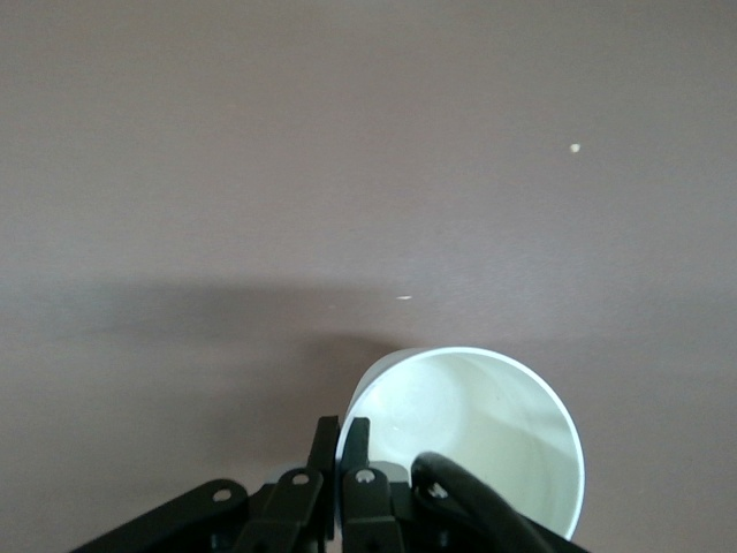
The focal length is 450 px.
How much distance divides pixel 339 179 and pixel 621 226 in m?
0.156

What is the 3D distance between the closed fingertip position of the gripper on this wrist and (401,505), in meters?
0.056

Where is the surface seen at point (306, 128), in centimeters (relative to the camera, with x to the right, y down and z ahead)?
(-3.5, -8.2, 24.3)

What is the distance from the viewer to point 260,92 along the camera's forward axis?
24.4 centimetres

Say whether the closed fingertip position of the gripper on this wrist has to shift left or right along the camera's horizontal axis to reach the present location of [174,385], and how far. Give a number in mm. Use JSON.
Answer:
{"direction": "left", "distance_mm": 93}

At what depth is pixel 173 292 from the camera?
0.777 ft

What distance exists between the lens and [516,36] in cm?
24.7

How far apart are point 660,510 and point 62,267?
0.344m

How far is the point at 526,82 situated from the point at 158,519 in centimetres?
25.7

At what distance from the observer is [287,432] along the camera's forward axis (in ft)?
0.766

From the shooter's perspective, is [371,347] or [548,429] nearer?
[548,429]

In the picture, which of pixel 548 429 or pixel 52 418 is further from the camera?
pixel 52 418

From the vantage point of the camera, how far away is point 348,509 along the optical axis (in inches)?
3.95

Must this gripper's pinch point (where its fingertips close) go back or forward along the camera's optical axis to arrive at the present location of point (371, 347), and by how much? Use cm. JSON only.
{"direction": "forward", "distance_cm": 7.3}

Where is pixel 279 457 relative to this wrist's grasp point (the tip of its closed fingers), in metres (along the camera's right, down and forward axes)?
(-0.037, 0.034, 0.069)

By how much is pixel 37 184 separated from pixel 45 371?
0.101 m

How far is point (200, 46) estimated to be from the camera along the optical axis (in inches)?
9.64

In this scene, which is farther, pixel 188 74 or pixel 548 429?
pixel 188 74

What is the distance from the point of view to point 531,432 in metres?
0.165

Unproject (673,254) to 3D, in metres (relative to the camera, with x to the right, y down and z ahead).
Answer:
(0.165, -0.013, 0.241)

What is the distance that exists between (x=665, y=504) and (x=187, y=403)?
25.8 cm

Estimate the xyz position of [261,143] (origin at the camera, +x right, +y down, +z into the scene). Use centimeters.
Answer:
(-6.0, -7.3, 24.2)

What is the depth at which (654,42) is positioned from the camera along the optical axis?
0.248 m

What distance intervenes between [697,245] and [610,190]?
5.6 cm

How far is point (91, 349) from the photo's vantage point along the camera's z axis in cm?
23.5
